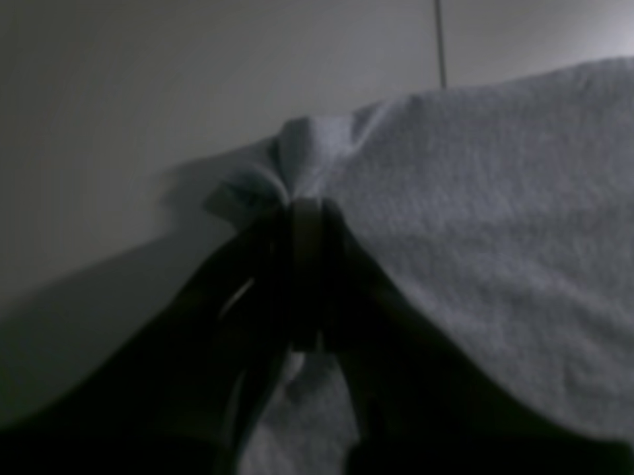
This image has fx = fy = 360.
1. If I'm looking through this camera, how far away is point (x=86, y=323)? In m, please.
About 0.099 m.
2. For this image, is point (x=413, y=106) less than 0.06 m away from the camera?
No.
